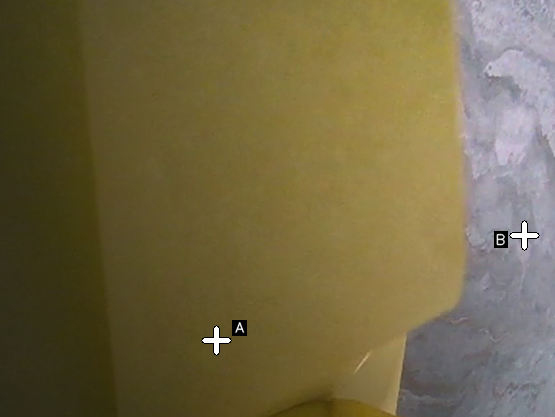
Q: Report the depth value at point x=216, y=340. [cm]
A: 7
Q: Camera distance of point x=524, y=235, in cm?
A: 16
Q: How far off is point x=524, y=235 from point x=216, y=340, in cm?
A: 12
